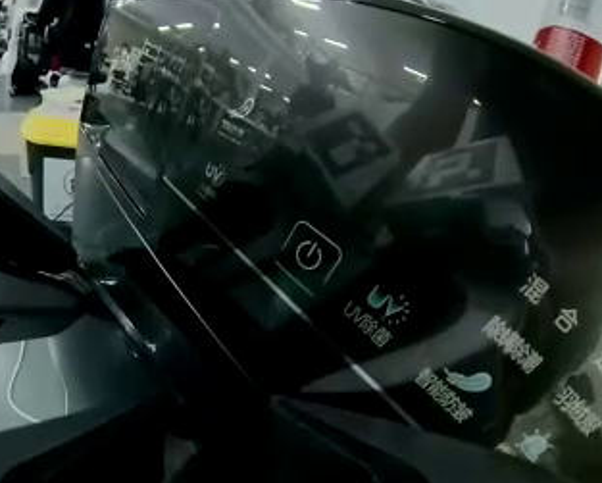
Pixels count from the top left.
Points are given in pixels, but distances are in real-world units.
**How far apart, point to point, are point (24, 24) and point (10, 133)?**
233 centimetres.

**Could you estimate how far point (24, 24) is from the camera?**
202 centimetres.

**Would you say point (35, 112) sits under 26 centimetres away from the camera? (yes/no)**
No.

